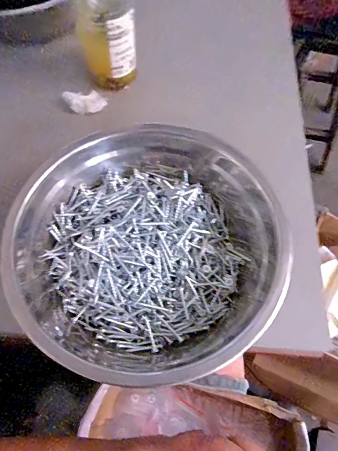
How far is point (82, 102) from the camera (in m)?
0.435
